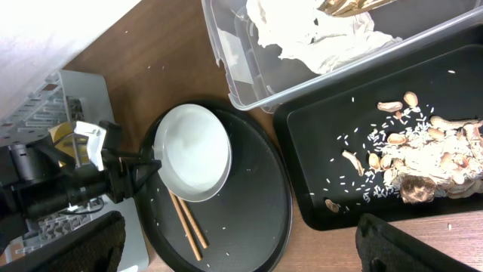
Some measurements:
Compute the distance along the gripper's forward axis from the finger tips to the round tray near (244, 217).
265 millimetres.
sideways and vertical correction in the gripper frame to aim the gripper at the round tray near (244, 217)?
7 millimetres to the right / 245 millimetres down.
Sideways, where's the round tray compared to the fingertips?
7 millimetres to the right.
